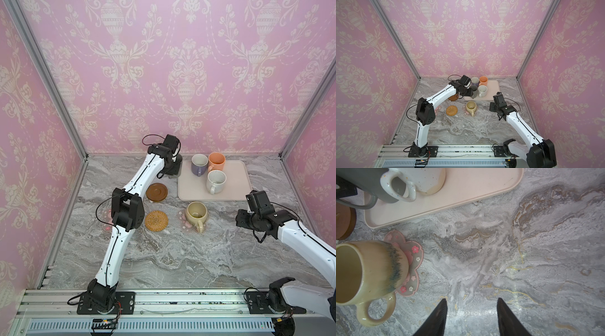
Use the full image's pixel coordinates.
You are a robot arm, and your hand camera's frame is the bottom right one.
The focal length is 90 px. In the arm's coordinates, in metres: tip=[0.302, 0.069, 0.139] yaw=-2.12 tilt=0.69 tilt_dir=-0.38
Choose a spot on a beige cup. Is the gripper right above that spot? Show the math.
Beige cup: at (365, 269)
Going straight down, the gripper lands at: (477, 287)
Gap right in the image ≈ -0.151 m
Gap up in the image ≈ 0.032 m
Image right, in the arm's axes = (cos(yaw), sin(yaw)) = (cos(-2.12), sin(-2.12)) = (-0.522, -0.853)
Image up, in the arm's axes = (-sin(yaw), cos(yaw)) = (0.853, -0.522)
Move = gap right × image right + gap up × image up = -0.151 × (-0.522, -0.853) + 0.032 × (0.853, -0.522) = (0.106, 0.112) m
Goal = tip + move = (0.302, 0.069) + (0.106, 0.112) = (0.408, 0.181) m
Length of the move = √(0.106² + 0.112²) = 0.154 m
Lined up (within 0.02 m)? 0.154 ≥ 0.02, so no
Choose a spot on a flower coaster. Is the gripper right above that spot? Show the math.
Flower coaster: at (414, 258)
Going straight down, the gripper lands at: (477, 287)
Gap right in the image ≈ -0.146 m
Gap up in the image ≈ 0.060 m
Image right, in the arm's axes = (cos(yaw), sin(yaw)) = (cos(-2.12), sin(-2.12)) = (-0.522, -0.853)
Image up, in the arm's axes = (-sin(yaw), cos(yaw)) = (0.853, -0.522)
Move = gap right × image right + gap up × image up = -0.146 × (-0.522, -0.853) + 0.060 × (0.853, -0.522) = (0.127, 0.093) m
Goal = tip + move = (0.302, 0.069) + (0.127, 0.093) = (0.429, 0.162) m
Length of the move = √(0.127² + 0.093²) = 0.157 m
Lined up (within 0.02 m)? 0.157 ≥ 0.02, so no
